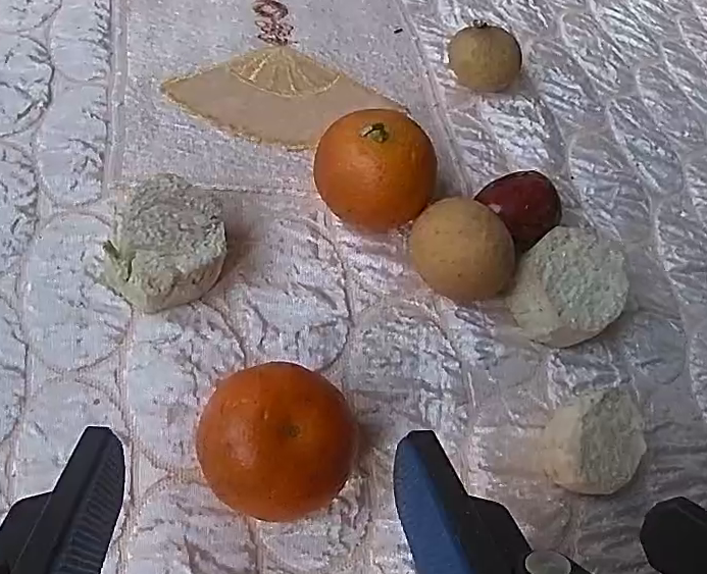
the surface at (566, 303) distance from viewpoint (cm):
16.1
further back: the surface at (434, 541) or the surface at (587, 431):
surface at (587, 431)
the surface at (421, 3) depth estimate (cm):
22.5
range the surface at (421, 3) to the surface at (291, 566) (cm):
20.0
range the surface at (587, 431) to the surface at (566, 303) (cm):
3.4
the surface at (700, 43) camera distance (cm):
26.4
